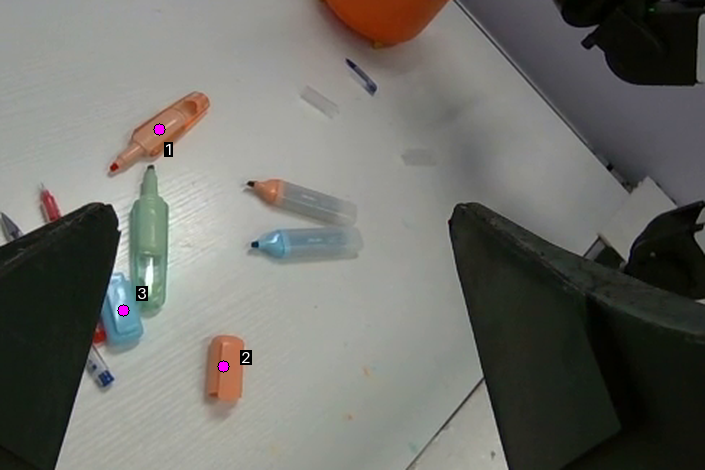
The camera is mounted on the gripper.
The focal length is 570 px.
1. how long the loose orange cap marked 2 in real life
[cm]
4.2 cm
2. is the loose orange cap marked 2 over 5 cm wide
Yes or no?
No
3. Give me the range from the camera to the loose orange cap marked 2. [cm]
37.5 cm
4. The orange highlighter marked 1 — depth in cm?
46.0 cm
